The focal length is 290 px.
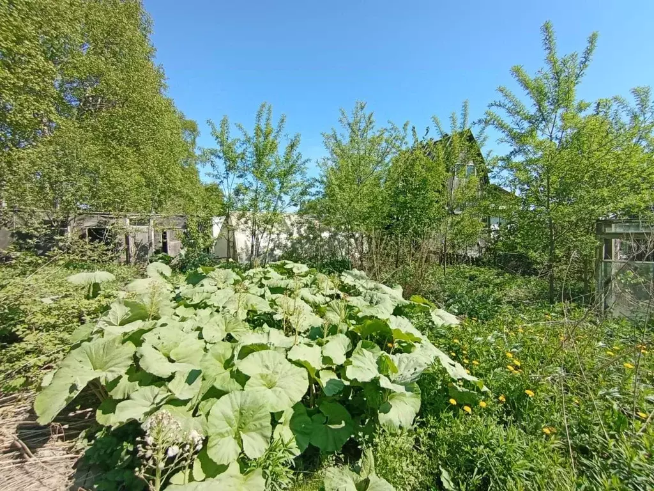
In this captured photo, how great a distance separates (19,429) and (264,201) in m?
7.20

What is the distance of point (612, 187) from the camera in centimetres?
414

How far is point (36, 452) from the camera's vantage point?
6.02 feet

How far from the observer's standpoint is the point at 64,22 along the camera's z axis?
7902 mm

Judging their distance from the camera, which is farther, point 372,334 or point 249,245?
point 249,245

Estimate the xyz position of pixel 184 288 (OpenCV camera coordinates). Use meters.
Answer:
(-1.70, 0.51, 3.47)

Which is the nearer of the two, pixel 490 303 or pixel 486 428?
pixel 486 428

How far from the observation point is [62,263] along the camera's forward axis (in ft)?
13.9

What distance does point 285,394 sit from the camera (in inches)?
64.6

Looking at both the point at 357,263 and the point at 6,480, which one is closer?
the point at 6,480

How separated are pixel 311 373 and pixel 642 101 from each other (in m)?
6.12

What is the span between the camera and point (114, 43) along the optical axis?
443 inches

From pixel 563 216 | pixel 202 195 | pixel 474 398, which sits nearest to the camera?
pixel 474 398

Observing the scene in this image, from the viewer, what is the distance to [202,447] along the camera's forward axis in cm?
146

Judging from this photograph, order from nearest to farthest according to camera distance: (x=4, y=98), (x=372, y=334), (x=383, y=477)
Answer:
(x=383, y=477) → (x=372, y=334) → (x=4, y=98)

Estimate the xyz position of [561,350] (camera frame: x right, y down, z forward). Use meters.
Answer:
(1.87, 0.84, 2.32)

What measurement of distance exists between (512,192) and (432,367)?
3.79 metres

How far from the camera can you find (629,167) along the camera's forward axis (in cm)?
408

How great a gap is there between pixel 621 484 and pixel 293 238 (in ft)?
29.8

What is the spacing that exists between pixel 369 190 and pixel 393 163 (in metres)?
1.29

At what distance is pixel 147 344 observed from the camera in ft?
6.25

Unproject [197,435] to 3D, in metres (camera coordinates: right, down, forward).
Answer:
(-0.62, 0.90, 1.38)

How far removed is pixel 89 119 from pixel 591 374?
15.0 metres
